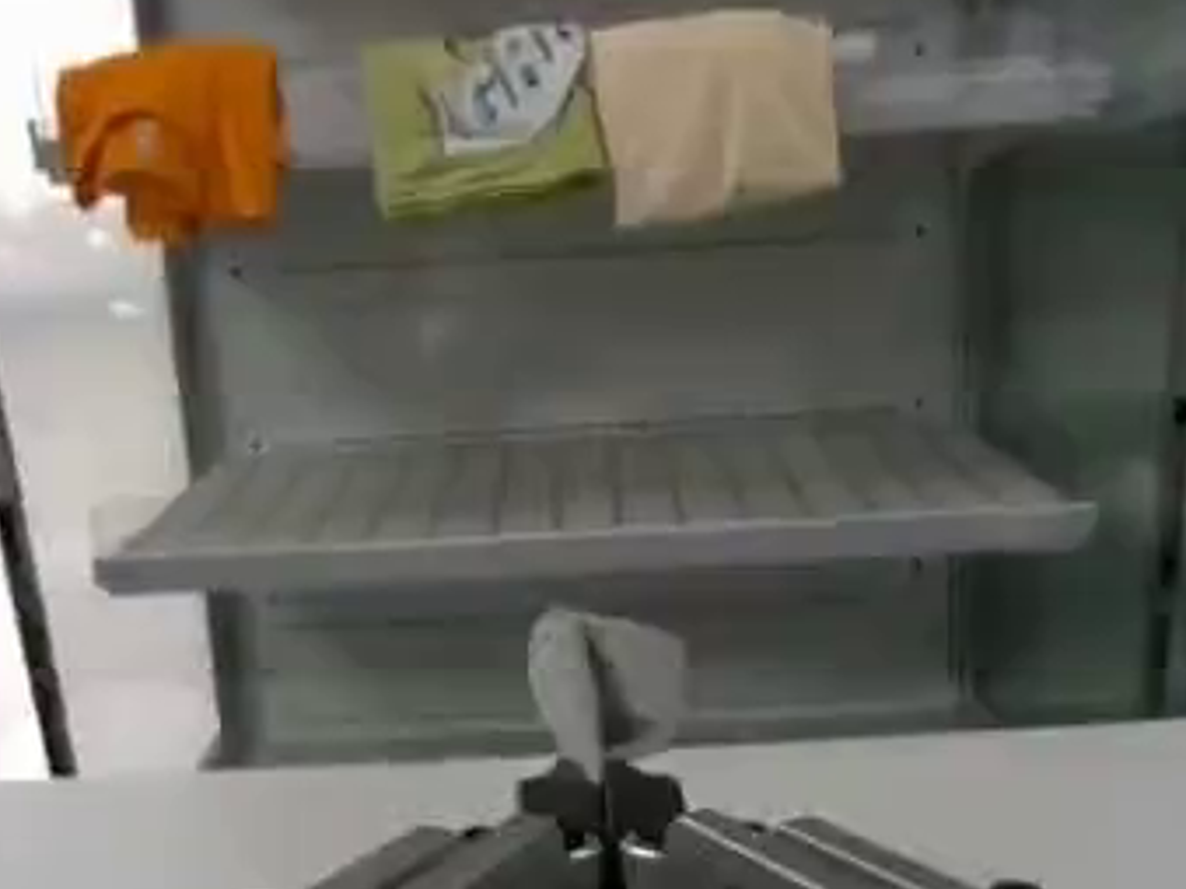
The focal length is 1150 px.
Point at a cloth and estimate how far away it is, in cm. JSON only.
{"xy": [715, 82], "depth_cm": 91.6}
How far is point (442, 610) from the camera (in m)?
1.414
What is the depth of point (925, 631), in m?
1.406
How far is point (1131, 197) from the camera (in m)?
0.939
